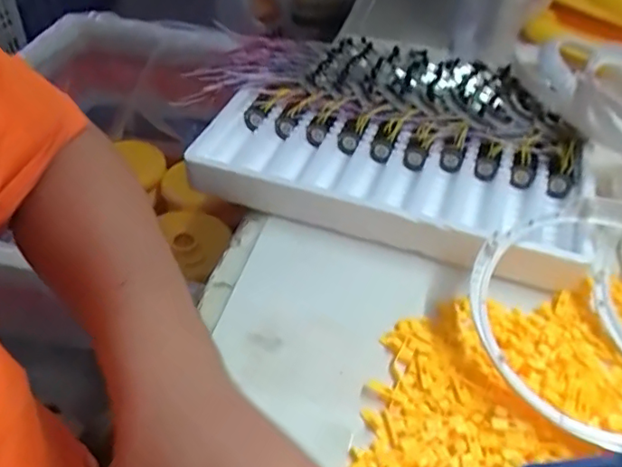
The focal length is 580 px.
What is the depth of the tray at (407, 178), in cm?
55.3
